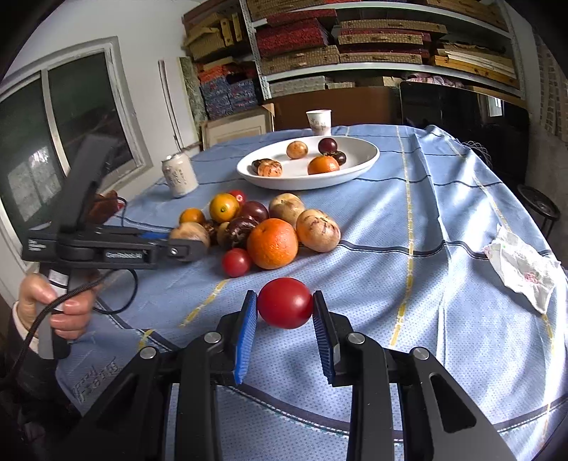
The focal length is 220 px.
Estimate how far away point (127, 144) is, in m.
1.144
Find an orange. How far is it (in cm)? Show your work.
Location: (273, 242)
Edges: (249, 255), (295, 232)
Size in pixels = √((295 − 249)² + (255 − 232)²) = 51 px
True size ≈ 4.5 cm
Depth = focal length × true size / size in pixels = 220 × 4.5 / 51 = 19.4 cm
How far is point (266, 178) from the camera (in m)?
0.291
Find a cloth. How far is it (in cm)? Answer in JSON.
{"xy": [411, 276], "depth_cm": 16.4}
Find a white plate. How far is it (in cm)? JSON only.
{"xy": [361, 154], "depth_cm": 37.4}
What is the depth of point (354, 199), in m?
0.280
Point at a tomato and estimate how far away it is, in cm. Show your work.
Location: (284, 304)
Edges: (285, 277), (285, 328)
Size in pixels = 328 − 277 = 51 px
True size ≈ 2.8 cm
Depth = focal length × true size / size in pixels = 220 × 2.8 / 51 = 12.1 cm
